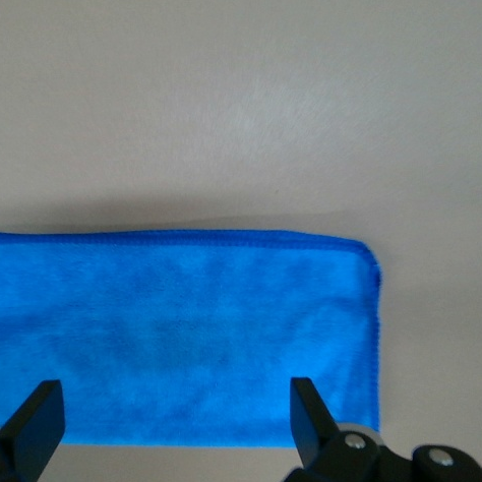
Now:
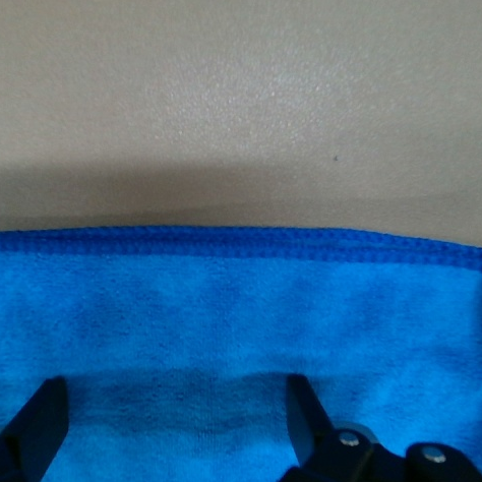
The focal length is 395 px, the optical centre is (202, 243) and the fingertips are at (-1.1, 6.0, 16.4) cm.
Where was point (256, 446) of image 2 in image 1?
[236, 358]
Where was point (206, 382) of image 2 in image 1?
[206, 318]
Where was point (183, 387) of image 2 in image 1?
[193, 321]
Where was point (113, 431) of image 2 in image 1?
[153, 348]
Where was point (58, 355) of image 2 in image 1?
[123, 302]
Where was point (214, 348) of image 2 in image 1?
[210, 297]
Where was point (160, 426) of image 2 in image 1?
[180, 345]
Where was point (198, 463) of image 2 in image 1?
[202, 367]
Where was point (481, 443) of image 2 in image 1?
[365, 353]
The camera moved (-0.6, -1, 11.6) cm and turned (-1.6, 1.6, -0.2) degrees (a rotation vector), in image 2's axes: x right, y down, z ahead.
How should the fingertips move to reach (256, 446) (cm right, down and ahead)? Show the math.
In image 1: (236, 358)
Lens distortion: small
Corrected for the turn = (236, 358) rotated by (1.6, -1.6, 0.2) degrees = (224, 346)
Shift in y = 346 − 446 = -100 px
Pixels from centre = 346 − 243 = 103 px
Depth = (focal length × move down − pixels from centre × move ahead) / shift = (395 × (-1) − 103 × 11.6) / (-100) = (-395 − 1194.8) / (-100) = -1589.8 / (-100) = 15.9 cm
Right of the camera = (x − centre x) × depth / focal length = (256 − 202) × 15.9 / 395 = 2.2 cm
Down from the camera = (y − centre y) × depth / focal length = (446 − 243) × 15.9 / 395 = 8.2 cm
Offset = (right, down, depth) − fingertips = (2.2, 8.2, 15.9) − (-1.1, 6.0, 16.4) = (3.3, 2.2, -0.5) cm
If I closed now, would that point be between the fingertips? no
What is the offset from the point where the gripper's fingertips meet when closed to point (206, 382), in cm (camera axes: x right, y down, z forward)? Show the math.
In image 1: (206, 318)
Lens distortion: small
Corrected for the turn = (206, 318) rotated by (1.6, -1.6, 0.2) degrees = (195, 307)
Shift in y = 307 − 382 = -75 px
Pixels from centre = 307 − 243 = 64 px
Depth = (focal length × move down − pixels from centre × move ahead) / shift = (395 × (-1) − 64 × 11.6) / (-75) = (-395 − 742.4) / (-75) = -1137.4 / (-75) = 15.2 cm
Right of the camera = (x − centre x) × depth / focal length = (206 − 202) × 15.2 / 395 = 0.2 cm
Down from the camera = (y − centre y) × depth / focal length = (382 − 243) × 15.2 / 395 = 5.3 cm
Offset = (right, down, depth) − fingertips = (0.2, 5.3, 15.2) − (-1.1, 6.0, 16.4) = (1.3, -0.7, -1.2) cm
If I closed now, would that point be between the fingertips? yes
